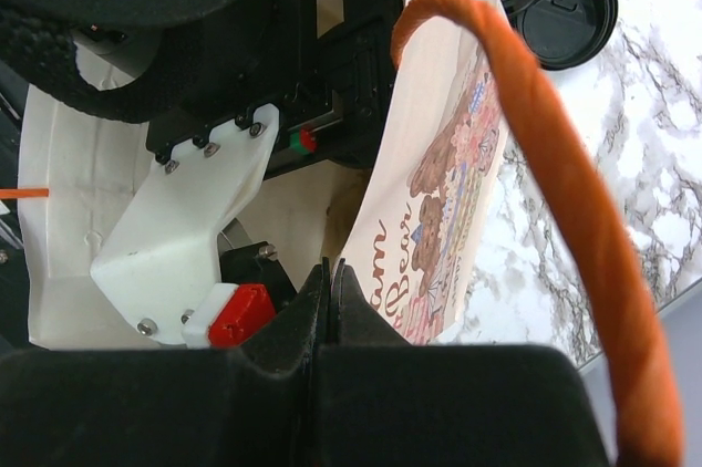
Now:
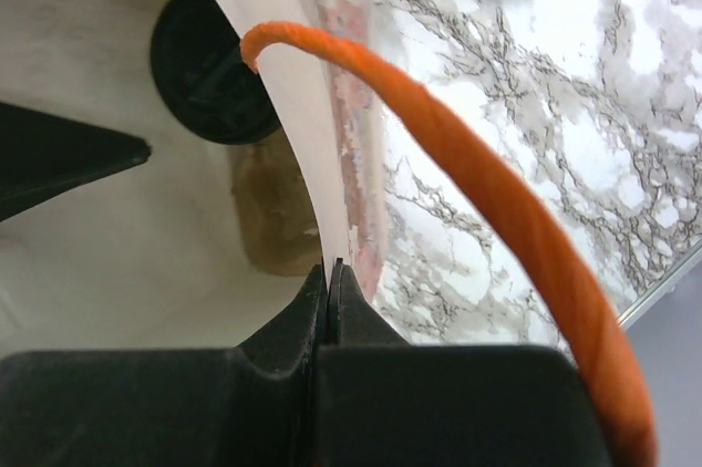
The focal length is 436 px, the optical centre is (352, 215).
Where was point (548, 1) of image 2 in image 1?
[572, 93]
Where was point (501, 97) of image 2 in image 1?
[514, 162]
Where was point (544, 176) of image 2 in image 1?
[530, 241]
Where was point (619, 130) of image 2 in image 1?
hidden
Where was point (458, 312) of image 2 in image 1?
hidden
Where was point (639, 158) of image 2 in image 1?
hidden
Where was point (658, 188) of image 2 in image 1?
hidden
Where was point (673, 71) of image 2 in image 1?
[647, 181]
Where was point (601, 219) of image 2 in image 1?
[566, 291]
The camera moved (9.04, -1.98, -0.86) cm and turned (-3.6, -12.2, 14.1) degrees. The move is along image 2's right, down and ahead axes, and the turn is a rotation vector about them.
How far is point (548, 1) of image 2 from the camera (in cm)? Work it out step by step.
Match in image 1: (572, 93)
Lens distortion: small
Corrected for the turn = (572, 93) rotated by (3.6, 12.2, -14.1) degrees = (663, -28)
Disparity in x = 663 - 548 = 115 px
Pixels from centre = 663 - 352 = 311 px
Depth = (focal length * move right - pixels from centre * move ahead) / disparity = (436 * 9.04 - 311 * (-0.86)) / 115 = (3941.44 - (-267.46)) / 115 = 4208.9 / 115 = 36.6 cm
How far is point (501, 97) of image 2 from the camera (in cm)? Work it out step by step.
Match in image 1: (514, 162)
Lens distortion: small
Corrected for the turn = (514, 162) rotated by (3.6, 12.2, -14.1) degrees = (608, 72)
Disparity in x = 608 - 501 = 107 px
Pixels from centre = 608 - 352 = 256 px
Depth = (focal length * move right - pixels from centre * move ahead) / disparity = (436 * 9.04 - 256 * (-0.86)) / 107 = (3941.44 - (-220.16)) / 107 = 4161.6 / 107 = 38.9 cm
